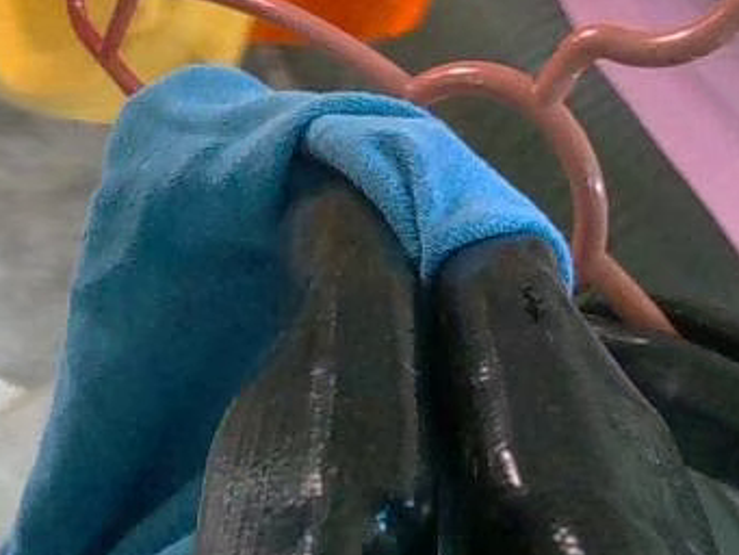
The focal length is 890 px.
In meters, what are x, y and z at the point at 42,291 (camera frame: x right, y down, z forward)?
(-0.333, 0.014, 0.886)

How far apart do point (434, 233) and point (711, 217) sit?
0.735m

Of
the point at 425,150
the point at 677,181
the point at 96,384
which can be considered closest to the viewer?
the point at 425,150

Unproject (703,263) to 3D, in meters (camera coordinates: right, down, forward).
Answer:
(0.289, -0.013, 0.767)

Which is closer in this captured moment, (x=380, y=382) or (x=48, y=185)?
(x=380, y=382)

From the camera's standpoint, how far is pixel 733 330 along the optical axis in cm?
20.9

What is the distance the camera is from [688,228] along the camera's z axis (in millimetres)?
769

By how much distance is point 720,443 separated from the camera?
189mm

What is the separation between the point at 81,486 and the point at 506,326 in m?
0.095

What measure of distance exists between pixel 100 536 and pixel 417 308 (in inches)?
3.58

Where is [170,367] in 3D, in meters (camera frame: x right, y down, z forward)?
(-0.029, 0.013, 0.128)

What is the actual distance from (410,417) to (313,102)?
48 millimetres

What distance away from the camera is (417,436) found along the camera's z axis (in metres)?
0.064

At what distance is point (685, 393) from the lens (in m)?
0.194

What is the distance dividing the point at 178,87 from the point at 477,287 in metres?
0.078

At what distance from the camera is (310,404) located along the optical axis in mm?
64

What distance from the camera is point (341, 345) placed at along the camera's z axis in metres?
0.067

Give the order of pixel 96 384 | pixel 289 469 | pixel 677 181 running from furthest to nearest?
pixel 677 181, pixel 96 384, pixel 289 469

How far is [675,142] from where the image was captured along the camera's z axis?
0.782 m

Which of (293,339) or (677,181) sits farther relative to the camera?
(677,181)

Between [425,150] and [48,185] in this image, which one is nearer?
[425,150]

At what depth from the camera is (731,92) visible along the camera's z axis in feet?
3.011
